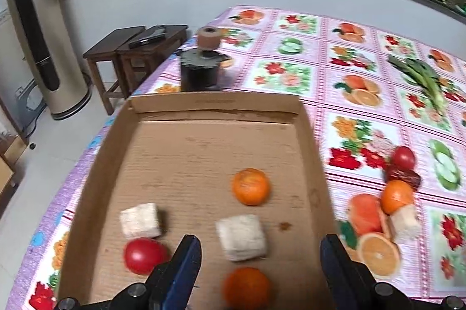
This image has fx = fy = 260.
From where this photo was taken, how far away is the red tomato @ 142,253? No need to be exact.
17 centimetres.
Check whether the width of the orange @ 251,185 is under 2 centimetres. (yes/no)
No.
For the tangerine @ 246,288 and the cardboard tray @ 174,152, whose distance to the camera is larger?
The cardboard tray.
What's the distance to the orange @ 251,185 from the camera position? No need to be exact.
21 centimetres.
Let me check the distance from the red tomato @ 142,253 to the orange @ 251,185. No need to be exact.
10 centimetres.
